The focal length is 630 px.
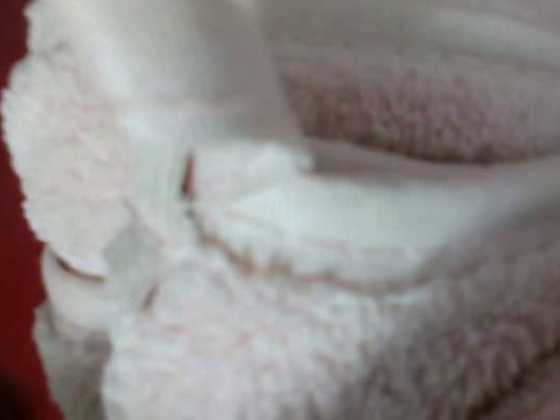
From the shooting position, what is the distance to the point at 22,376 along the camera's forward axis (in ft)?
0.63

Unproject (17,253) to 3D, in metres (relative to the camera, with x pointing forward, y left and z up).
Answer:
(0.175, 0.071, -0.012)

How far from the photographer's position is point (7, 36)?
149 millimetres

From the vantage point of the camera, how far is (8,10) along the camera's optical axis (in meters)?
0.15

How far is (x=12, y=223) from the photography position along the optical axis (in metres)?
0.17

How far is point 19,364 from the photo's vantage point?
0.628 ft

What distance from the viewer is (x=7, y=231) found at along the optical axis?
0.17 m

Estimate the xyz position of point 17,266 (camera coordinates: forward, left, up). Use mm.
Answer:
(177, 72, -15)

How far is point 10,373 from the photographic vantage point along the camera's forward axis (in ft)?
0.63

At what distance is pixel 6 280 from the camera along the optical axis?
17.9 cm

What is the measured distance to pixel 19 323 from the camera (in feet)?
0.61
